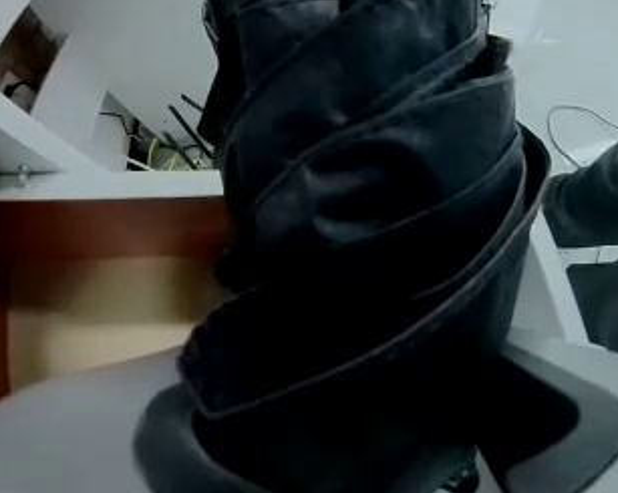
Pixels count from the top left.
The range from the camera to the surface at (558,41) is 26.5 inches.
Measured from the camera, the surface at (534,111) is 25.9 inches away.
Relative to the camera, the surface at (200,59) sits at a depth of 23.1 inches.
